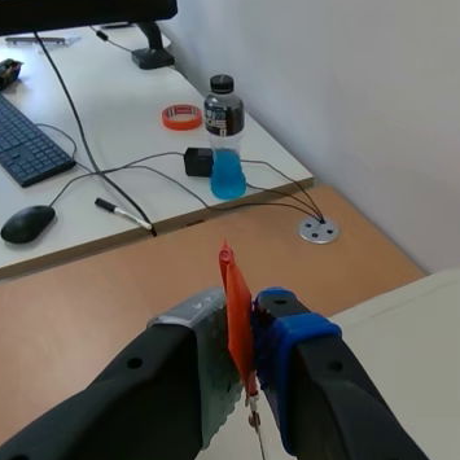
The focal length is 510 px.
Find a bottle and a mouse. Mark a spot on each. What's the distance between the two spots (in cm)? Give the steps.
Bottle: at (223, 105), depth ≈ 84.4 cm
Mouse: at (25, 226), depth ≈ 85.7 cm
Difference in the image plane ≈ 39.4 cm
Depth difference = 85.7 − 84.4 = 1.3 cm
Distance = √(difference in the image plane² + depth difference²) = √(39.4² + 1.3²) = 39.4 cm
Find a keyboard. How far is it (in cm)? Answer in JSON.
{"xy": [11, 138], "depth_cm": 106.3}
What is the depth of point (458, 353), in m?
0.479
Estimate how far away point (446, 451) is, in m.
0.408
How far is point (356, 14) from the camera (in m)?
0.793
